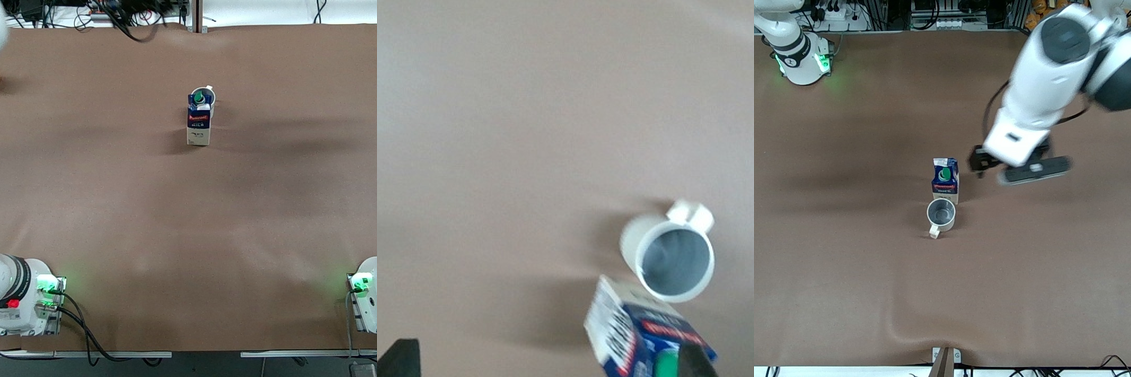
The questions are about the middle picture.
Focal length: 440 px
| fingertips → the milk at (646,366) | 23 cm |
